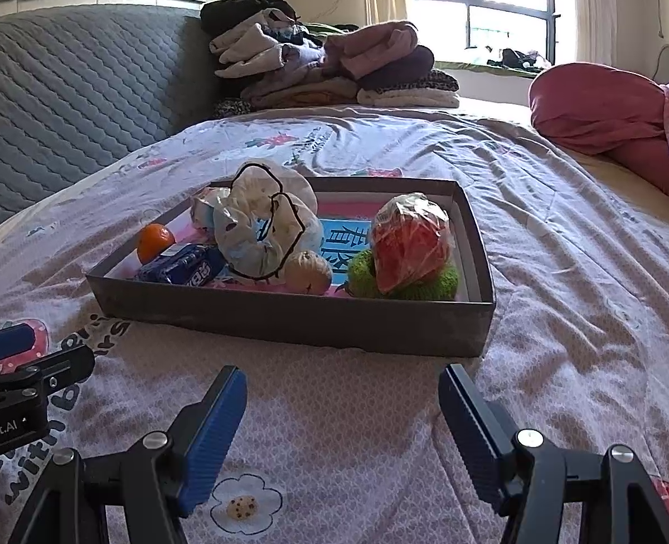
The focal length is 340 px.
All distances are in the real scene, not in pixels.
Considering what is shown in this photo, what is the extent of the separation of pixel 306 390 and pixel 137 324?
144 mm

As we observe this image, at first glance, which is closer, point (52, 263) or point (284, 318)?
point (284, 318)

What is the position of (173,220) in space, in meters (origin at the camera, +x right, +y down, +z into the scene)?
(-0.175, -0.057, 0.341)

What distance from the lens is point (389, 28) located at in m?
1.011

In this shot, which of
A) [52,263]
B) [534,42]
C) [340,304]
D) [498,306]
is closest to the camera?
[340,304]

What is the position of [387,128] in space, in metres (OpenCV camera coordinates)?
(0.113, -0.314, 0.694)

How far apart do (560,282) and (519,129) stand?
0.536m

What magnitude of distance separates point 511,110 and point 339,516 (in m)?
1.456

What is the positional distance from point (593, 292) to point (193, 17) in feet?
5.518

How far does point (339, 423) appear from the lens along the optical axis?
0.489ft

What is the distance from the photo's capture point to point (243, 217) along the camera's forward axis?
24.8 cm

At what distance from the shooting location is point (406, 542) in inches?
3.89

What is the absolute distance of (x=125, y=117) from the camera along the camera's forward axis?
83.7 centimetres

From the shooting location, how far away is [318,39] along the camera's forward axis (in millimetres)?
1388

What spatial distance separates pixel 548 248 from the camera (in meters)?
0.265

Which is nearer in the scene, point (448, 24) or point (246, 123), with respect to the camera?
point (246, 123)

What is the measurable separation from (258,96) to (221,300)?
1.294 metres

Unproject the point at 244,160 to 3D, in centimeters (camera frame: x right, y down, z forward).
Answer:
(-15.7, -19.4, 56.1)

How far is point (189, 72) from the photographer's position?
1095mm

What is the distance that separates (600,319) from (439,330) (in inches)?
4.98

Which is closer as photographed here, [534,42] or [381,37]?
[381,37]

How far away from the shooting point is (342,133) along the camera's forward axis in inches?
25.78

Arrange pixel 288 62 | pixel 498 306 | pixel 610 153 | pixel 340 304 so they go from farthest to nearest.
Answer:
pixel 288 62
pixel 610 153
pixel 498 306
pixel 340 304
